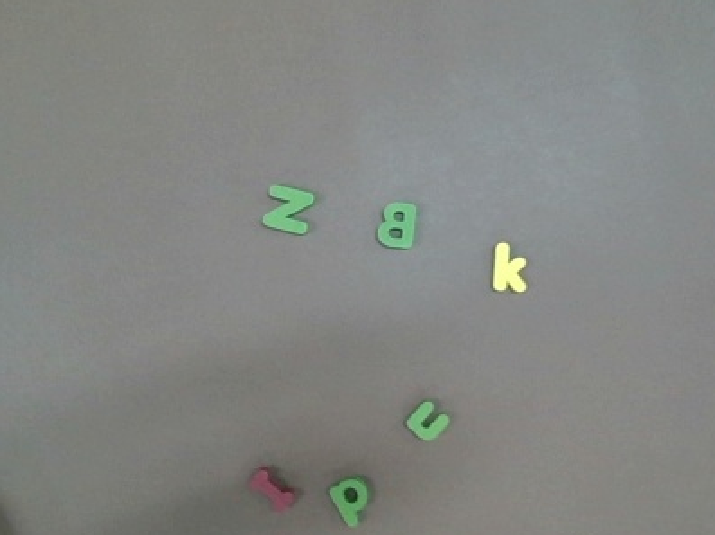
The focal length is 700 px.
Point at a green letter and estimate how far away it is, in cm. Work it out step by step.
Position in the image: (398, 229)
Endpoints: (394, 248), (400, 201)
Span in the image = √((400 - 394)² + (248 - 201)²) = 47 px
Real span ≈ 3.2 cm
Distance from the camera = focal length × real span / span in the image = 700 × 3.2 / 47 = 47.7 cm
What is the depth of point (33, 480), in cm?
49.5
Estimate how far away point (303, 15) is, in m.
0.480
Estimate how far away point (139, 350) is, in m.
0.491
